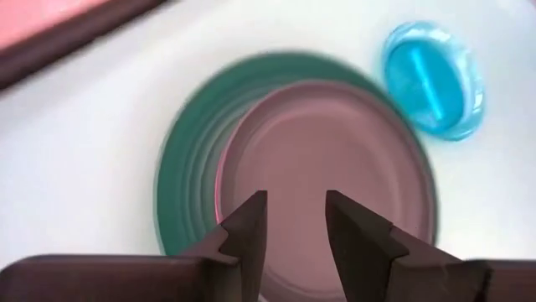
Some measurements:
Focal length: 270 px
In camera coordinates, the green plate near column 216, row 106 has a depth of 208 mm.
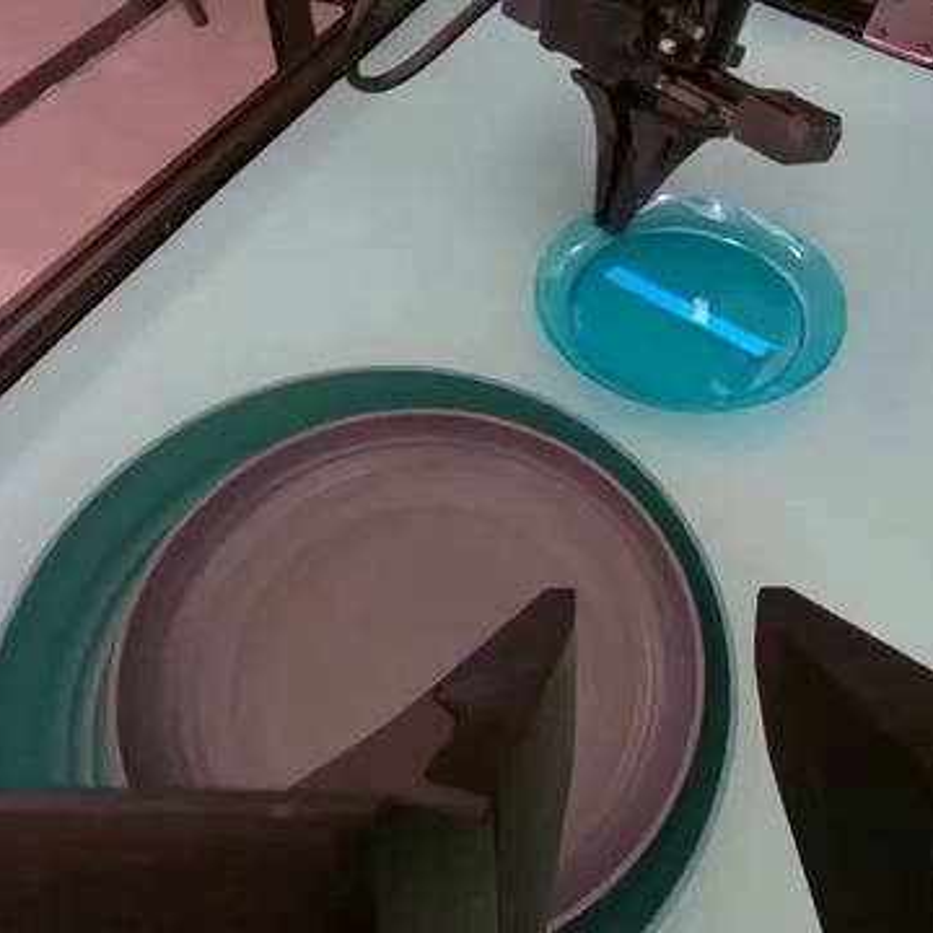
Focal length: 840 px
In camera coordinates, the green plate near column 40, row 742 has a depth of 256 mm.
